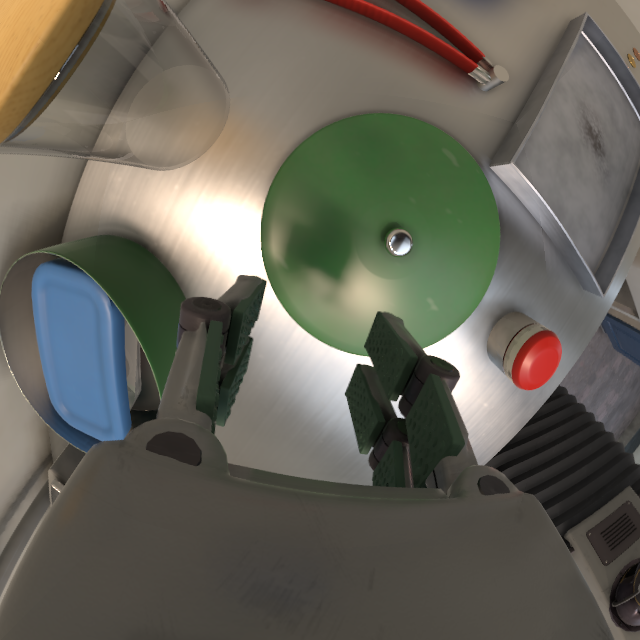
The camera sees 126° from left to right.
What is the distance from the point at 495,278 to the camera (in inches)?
9.38

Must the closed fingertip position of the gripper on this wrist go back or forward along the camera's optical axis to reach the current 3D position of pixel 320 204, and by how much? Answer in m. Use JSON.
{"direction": "forward", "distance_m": 0.068}

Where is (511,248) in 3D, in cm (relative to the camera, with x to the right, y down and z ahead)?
(18.1, -6.7, 22.7)

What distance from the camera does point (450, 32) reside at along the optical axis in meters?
0.138

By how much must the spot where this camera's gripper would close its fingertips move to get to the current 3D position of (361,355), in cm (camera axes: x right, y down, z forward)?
(4.0, 1.3, 11.6)

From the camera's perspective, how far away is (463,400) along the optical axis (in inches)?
11.38

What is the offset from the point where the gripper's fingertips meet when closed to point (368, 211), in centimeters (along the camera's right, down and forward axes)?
(4.0, -9.5, 7.0)

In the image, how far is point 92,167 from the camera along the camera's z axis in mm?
184

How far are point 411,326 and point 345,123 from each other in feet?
0.551

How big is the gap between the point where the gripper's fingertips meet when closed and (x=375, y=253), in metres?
0.115

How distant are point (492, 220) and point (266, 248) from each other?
0.607 ft

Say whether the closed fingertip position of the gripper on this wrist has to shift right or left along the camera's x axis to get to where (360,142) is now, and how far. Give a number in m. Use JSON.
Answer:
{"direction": "right", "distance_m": 0.034}

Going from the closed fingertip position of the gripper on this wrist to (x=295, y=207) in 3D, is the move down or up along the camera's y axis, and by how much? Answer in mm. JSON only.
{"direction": "up", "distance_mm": 97}

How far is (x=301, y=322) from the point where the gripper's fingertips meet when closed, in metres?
0.104

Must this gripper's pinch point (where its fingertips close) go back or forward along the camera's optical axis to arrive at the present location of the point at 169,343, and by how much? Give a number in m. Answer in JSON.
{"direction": "forward", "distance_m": 0.064}

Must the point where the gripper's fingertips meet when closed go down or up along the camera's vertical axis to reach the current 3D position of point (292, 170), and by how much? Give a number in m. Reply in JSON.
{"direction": "up", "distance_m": 0.123}

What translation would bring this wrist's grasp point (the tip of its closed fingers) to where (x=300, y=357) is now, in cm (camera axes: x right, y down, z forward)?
(-1.3, 1.7, 13.2)

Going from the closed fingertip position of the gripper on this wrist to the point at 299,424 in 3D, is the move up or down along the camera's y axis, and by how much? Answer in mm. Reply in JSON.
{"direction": "down", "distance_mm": 92}

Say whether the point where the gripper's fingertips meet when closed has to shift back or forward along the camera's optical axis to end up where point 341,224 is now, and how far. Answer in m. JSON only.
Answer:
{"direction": "forward", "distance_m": 0.074}

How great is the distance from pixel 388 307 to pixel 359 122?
144 millimetres
